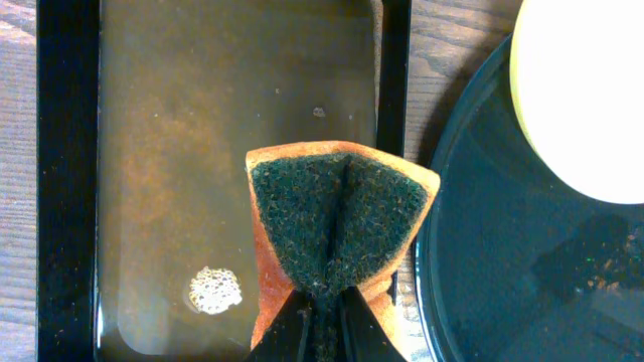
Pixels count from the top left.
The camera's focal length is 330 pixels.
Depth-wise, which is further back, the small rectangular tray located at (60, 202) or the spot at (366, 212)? The small rectangular tray located at (60, 202)
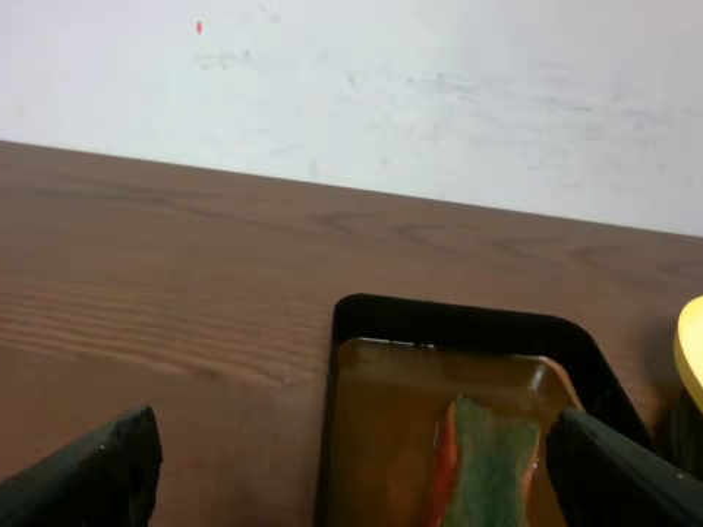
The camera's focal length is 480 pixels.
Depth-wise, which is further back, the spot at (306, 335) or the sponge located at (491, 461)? The spot at (306, 335)
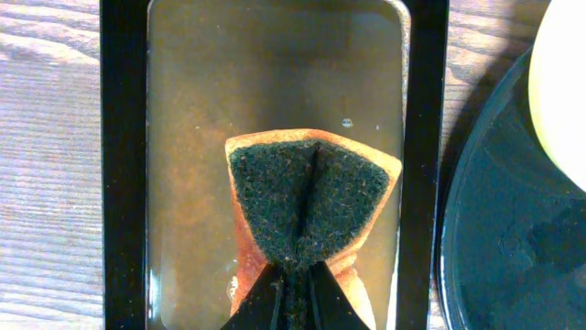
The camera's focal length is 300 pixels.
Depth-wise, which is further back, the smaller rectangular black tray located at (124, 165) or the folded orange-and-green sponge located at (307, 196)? The smaller rectangular black tray
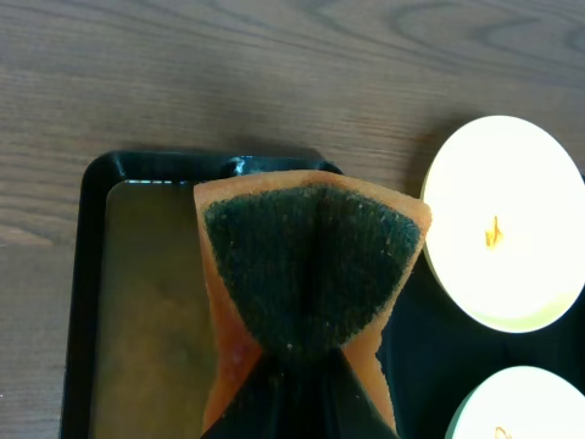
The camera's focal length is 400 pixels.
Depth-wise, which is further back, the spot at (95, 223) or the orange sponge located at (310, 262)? The spot at (95, 223)
